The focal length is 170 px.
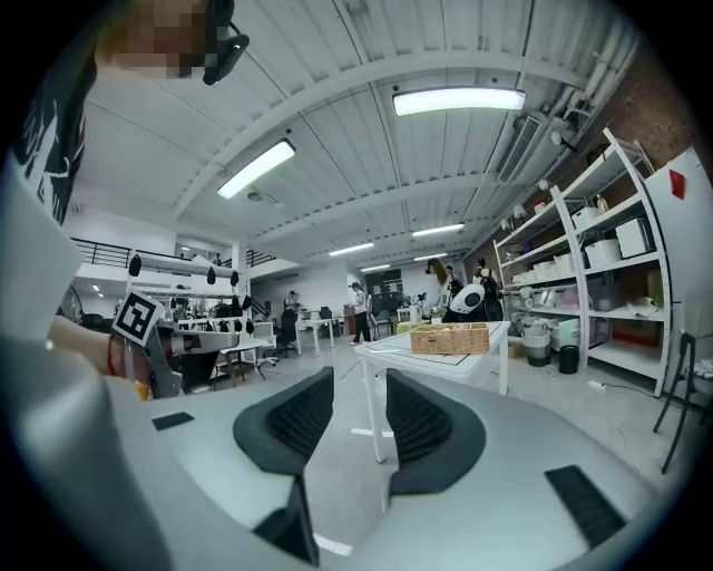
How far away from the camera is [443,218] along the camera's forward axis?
3.767 m

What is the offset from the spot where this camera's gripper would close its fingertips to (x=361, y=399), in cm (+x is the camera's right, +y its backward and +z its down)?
(2.3, -160.0, 123.3)

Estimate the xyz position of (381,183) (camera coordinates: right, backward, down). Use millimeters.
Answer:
(356, -2529, -1717)

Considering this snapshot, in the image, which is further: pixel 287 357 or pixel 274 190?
pixel 287 357

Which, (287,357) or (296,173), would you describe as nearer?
(296,173)

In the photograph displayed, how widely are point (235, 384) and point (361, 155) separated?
3392 millimetres

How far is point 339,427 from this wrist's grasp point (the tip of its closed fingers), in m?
1.696

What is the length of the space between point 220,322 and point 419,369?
121.54 inches

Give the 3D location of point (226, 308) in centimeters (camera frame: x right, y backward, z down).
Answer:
(-237.8, -253.0, 38.5)

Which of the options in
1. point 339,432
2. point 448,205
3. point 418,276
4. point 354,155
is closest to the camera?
point 339,432

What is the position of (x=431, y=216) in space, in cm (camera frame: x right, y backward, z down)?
(172.3, -370.5, -168.3)

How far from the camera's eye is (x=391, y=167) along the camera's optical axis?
7.177ft

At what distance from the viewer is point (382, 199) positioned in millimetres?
2753

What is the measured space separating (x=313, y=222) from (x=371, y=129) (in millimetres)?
2052

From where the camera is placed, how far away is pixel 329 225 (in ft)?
12.349

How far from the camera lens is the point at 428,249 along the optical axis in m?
5.488

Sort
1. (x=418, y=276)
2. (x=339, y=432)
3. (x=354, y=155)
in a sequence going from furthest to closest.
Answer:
(x=418, y=276) → (x=354, y=155) → (x=339, y=432)

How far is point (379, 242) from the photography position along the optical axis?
4912 mm

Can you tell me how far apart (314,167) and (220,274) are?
7.751 feet

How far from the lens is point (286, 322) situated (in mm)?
4099

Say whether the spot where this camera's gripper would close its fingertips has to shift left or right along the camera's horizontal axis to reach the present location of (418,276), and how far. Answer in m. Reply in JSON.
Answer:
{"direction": "right", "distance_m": 2.006}

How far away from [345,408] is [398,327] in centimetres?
136.8

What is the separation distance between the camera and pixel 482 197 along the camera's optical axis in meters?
2.886

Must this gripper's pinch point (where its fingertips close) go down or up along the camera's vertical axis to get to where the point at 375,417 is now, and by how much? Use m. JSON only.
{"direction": "down", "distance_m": 0.692}

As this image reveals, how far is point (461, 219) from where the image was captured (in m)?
3.803

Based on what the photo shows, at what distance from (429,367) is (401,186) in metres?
2.947

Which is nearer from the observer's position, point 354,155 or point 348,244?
point 354,155
